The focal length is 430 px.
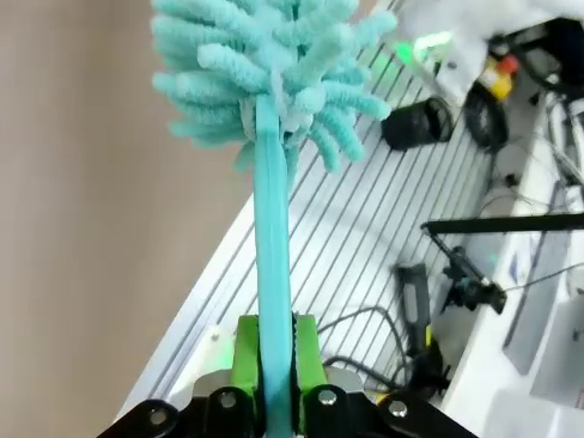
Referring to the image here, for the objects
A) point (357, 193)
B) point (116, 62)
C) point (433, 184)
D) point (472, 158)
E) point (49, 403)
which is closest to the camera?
point (49, 403)

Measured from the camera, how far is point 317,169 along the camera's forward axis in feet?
2.225

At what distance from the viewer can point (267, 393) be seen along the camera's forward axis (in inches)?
4.77

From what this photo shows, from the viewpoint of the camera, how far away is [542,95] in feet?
3.107

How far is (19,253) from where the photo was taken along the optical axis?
325 mm

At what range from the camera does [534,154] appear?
0.881 meters

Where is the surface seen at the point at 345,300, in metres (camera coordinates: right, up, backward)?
(0.087, -0.132, -0.691)

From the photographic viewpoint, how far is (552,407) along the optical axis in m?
0.483

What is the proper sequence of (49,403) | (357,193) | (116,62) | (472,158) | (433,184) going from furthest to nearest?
(472,158), (433,184), (357,193), (116,62), (49,403)

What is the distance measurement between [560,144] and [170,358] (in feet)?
3.325

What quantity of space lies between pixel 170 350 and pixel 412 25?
0.729 meters

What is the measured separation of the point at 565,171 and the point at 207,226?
94.7 centimetres

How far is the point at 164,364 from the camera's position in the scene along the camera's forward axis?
53.1 centimetres

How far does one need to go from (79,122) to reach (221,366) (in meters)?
0.364

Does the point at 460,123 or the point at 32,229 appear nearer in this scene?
the point at 32,229

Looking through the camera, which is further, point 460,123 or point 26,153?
point 460,123

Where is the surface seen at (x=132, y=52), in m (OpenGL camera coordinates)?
(-0.154, 0.165, -0.385)

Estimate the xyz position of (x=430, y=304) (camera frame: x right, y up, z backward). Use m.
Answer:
(0.258, -0.157, -0.770)

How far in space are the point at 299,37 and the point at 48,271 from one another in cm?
32.0

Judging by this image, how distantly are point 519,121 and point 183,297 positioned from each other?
0.919 meters

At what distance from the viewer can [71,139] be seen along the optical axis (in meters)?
0.353

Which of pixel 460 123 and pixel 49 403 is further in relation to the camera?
pixel 460 123

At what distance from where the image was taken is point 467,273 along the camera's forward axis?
0.740 m
